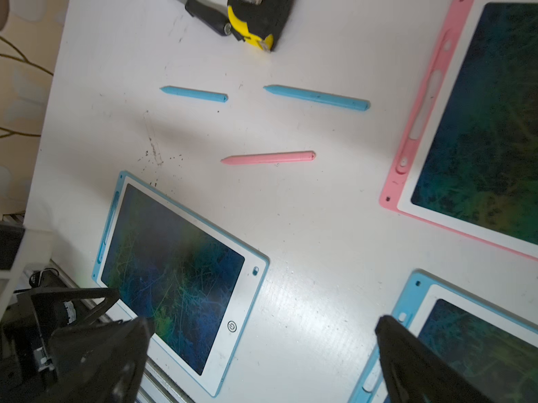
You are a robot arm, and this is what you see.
| Hand cam up/down from the gripper's centerline for the pink stylus @ <287, 157> | Up |
| lateral correction for the blue stylus @ <313, 96> | Right |
| vertical error from the tool axis to the blue stylus @ <313, 96>, wrist view | Up 7.2 centimeters |
